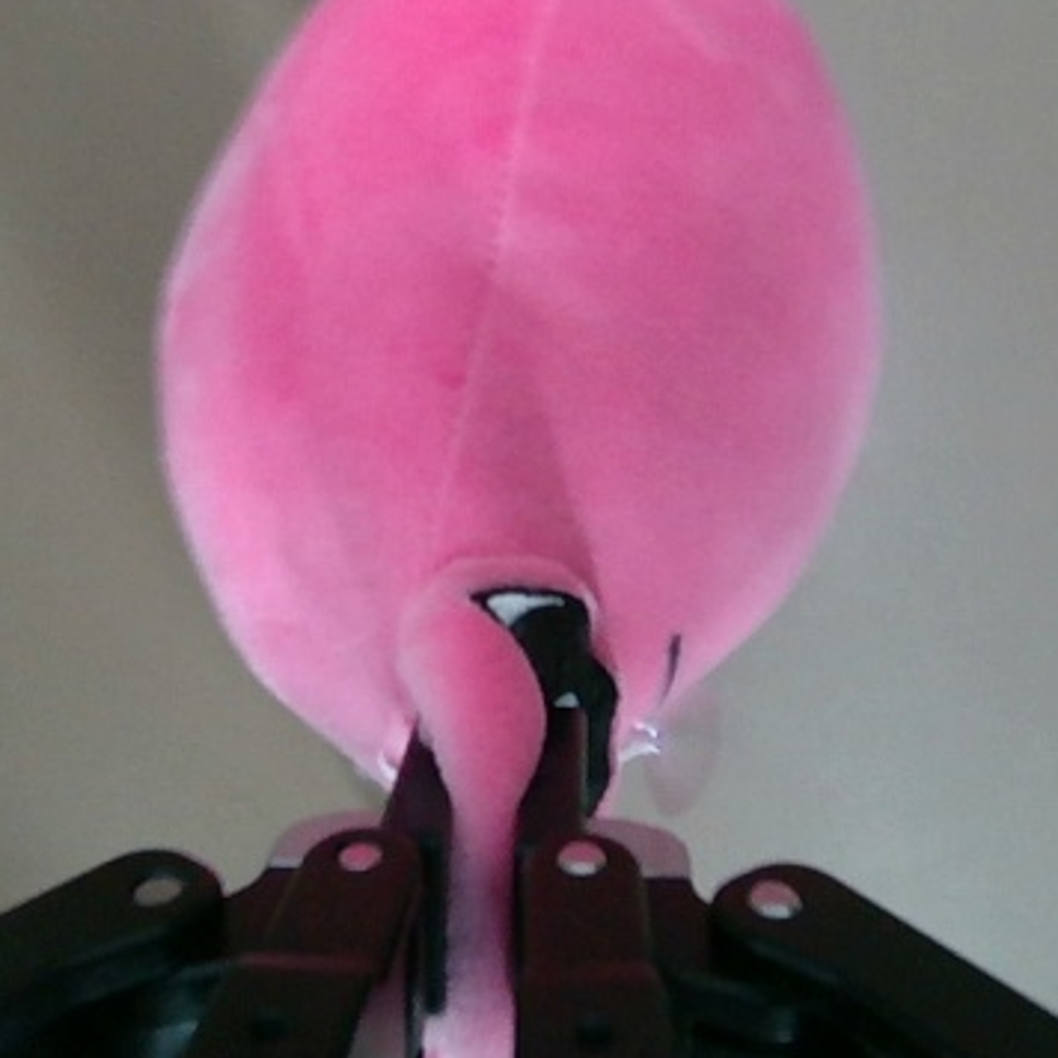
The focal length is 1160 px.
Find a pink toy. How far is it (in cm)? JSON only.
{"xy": [524, 301], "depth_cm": 17.0}
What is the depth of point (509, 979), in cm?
11.9
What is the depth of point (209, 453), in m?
0.174
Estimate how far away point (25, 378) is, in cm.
50.2
